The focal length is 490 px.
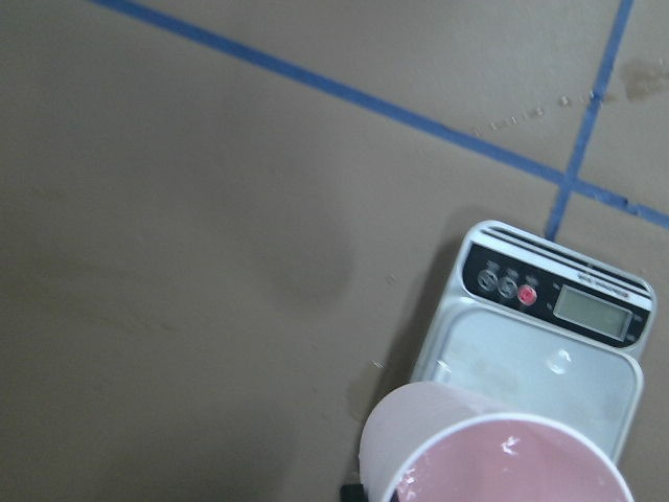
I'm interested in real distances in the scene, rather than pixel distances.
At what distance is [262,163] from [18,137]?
15.0cm

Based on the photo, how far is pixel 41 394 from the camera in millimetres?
304

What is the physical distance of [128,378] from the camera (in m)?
0.311

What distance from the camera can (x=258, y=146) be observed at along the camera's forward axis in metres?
0.318

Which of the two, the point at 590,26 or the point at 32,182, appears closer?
the point at 32,182

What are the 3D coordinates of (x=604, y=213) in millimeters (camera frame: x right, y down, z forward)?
(196, -29, 353)

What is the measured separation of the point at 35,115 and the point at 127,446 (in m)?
0.216

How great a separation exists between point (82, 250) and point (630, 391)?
369mm

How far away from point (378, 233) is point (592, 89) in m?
0.188

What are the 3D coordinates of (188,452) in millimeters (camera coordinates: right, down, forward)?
(-96, 130, 318)

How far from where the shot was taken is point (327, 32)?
0.322 meters

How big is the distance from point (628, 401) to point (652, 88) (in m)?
0.225

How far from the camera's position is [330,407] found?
33.0 cm

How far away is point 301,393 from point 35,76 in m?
0.261

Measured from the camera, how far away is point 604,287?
0.333m

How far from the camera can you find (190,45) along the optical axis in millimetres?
310

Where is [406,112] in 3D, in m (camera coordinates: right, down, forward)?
(0.048, -0.096, 0.330)

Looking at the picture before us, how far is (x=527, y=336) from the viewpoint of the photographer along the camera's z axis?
1.021 ft

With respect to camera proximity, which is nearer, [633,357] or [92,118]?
[92,118]

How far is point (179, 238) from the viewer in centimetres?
31.3

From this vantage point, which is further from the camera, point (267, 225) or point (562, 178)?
point (562, 178)
